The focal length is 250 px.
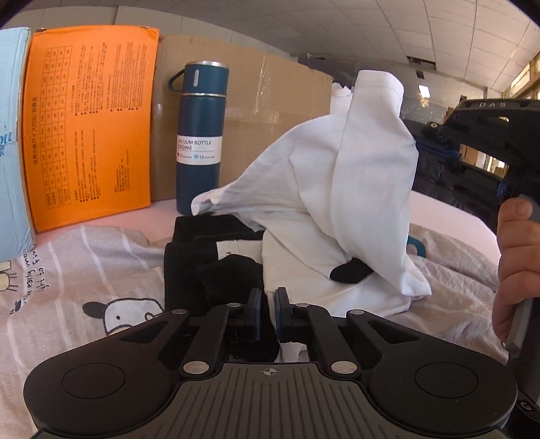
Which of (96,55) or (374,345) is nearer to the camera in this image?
(374,345)

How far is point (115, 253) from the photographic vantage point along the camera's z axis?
0.206 metres

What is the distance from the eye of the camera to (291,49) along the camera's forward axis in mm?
4409

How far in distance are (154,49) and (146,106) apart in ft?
0.285

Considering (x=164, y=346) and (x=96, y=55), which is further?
(x=96, y=55)

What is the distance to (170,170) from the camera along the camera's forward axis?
1.198 feet

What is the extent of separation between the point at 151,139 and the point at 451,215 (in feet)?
2.450

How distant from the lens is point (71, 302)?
0.436 feet

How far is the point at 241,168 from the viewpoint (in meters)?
0.458

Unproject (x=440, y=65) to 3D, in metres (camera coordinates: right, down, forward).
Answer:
(2.961, -2.921, 2.920)

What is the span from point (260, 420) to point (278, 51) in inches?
237.05

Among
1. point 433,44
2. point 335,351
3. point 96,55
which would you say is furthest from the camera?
point 433,44

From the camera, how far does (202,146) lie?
308mm

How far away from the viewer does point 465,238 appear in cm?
43.0

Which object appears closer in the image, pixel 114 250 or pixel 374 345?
pixel 374 345

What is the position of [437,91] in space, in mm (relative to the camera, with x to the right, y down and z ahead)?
(3523, -3001, 3862)

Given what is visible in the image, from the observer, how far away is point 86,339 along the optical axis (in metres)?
0.121

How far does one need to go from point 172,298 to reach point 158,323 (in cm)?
8.8

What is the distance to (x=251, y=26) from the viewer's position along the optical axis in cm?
331.7

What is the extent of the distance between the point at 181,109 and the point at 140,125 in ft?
0.222

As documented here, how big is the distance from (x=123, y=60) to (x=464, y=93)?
18.553ft

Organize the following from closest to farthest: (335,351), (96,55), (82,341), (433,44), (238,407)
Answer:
(238,407) → (335,351) → (82,341) → (96,55) → (433,44)

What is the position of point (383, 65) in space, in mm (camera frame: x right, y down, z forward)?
(2308, -3441, 3968)
